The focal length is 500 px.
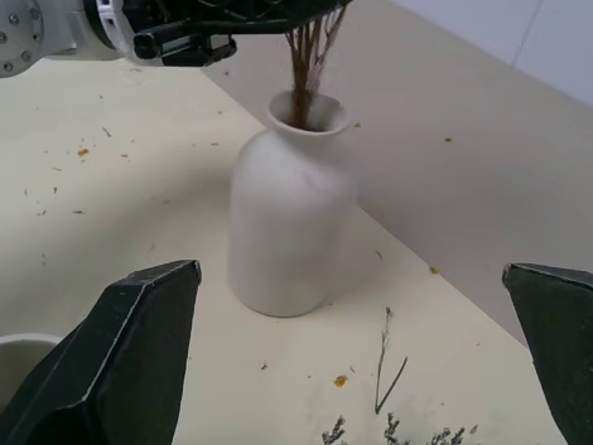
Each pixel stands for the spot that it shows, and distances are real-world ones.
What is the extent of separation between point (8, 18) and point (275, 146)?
14.6 cm

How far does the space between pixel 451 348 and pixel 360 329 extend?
0.211ft

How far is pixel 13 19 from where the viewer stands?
0.255 m

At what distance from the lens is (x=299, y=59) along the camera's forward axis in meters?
0.261

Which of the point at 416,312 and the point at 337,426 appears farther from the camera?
the point at 416,312

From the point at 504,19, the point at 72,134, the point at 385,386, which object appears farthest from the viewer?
the point at 504,19

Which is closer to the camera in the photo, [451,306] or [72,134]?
[451,306]

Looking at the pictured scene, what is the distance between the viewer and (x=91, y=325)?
0.224 feet

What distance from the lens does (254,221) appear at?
293 millimetres

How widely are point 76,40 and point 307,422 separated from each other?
253 mm

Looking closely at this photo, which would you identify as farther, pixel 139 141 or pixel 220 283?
pixel 139 141

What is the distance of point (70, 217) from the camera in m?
0.387

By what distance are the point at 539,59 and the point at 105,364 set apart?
0.730 m

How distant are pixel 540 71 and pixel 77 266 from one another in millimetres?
619

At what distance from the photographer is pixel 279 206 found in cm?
27.9

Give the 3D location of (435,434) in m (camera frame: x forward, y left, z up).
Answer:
(0.293, -0.083, -0.126)

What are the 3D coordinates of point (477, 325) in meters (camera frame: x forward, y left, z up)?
(0.361, -0.133, -0.076)

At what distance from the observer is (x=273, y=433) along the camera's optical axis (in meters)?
0.283

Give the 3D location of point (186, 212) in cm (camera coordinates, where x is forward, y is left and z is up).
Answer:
(40.7, 8.8, 0.8)

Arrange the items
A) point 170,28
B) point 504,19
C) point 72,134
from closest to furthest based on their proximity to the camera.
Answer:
point 170,28 < point 72,134 < point 504,19

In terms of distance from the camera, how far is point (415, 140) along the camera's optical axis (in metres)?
0.529

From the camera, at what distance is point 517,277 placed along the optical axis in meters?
0.096

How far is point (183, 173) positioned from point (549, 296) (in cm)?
38.9
